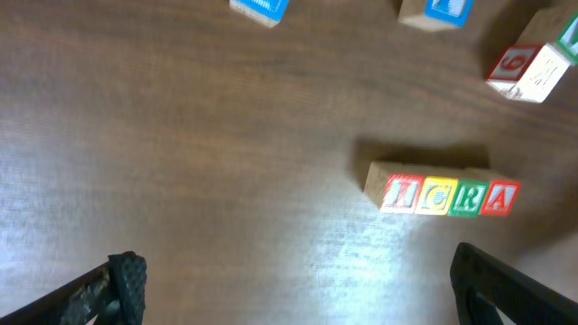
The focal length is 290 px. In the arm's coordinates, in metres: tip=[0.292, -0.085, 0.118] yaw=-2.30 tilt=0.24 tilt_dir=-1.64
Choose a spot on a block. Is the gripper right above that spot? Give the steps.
Block: at (530, 68)
Where the gripper would land: (254, 155)
Error right in the picture ~ 0.191 m
Error up in the picture ~ 0.064 m
Picture right, in the arm's axes = (cos(yaw), sin(yaw)) = (cos(-2.30), sin(-2.30)) = (-0.666, -0.746)
Picture up, in the arm's axes = (-sin(yaw), cos(yaw)) = (0.746, -0.666)
Move = error right * picture right + error up * picture up = 0.191 * (-0.666, -0.746) + 0.064 * (0.746, -0.666) = (-0.079, -0.185) m
Target = tip + move = (0.292, -0.085) + (-0.079, -0.185) = (0.213, -0.270) m
Length of the move = sqrt((-0.079)**2 + (-0.185)**2) = 0.201 m
Lined up (within 0.02 m)? 0.201 >= 0.02, so no
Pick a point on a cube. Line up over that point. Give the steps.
Cube: at (553, 26)
Where the gripper would land: (254, 155)
Error right in the picture ~ 0.209 m
Error up in the picture ~ 0.093 m
Picture right, in the arm's axes = (cos(yaw), sin(yaw)) = (cos(-2.30), sin(-2.30)) = (-0.666, -0.746)
Picture up, in the arm's axes = (-sin(yaw), cos(yaw)) = (0.746, -0.666)
Move = error right * picture right + error up * picture up = 0.209 * (-0.666, -0.746) + 0.093 * (0.746, -0.666) = (-0.070, -0.218) m
Target = tip + move = (0.292, -0.085) + (-0.070, -0.218) = (0.222, -0.303) m
Length of the move = sqrt((-0.070)**2 + (-0.218)**2) = 0.229 m
Lined up already (within 0.02 m)? 0.229 >= 0.02, so no
